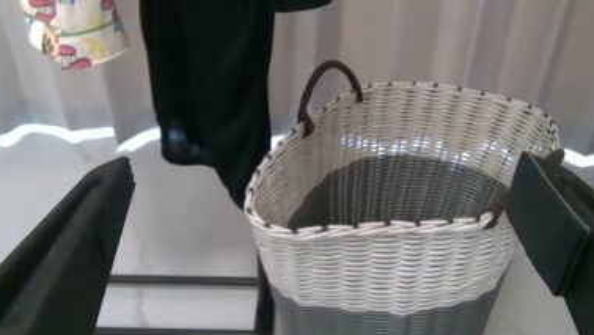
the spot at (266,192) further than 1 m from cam Nope
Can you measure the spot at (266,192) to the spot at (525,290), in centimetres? ~69.1 cm
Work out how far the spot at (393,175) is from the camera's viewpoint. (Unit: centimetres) ~94.4 cm
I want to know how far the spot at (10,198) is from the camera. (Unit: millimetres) ~1246 mm
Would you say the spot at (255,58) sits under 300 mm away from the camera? Nope
